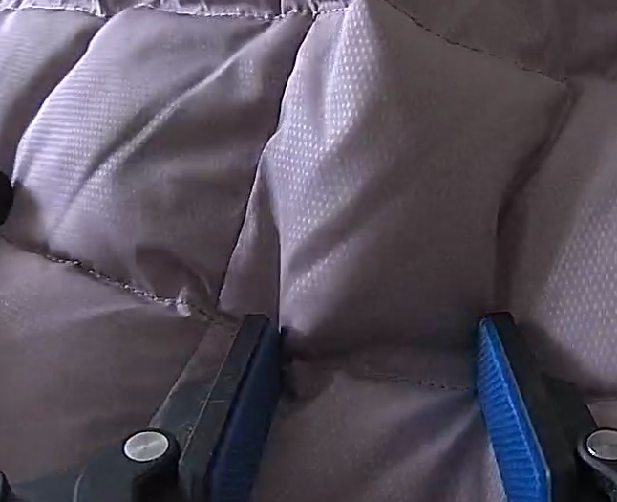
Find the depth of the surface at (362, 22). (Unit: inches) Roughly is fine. 4
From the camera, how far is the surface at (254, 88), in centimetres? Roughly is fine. 13
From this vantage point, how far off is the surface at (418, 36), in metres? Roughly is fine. 0.11
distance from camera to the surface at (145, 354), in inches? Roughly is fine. 5
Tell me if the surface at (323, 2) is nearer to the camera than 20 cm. yes
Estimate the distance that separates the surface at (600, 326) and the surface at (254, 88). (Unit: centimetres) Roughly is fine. 9
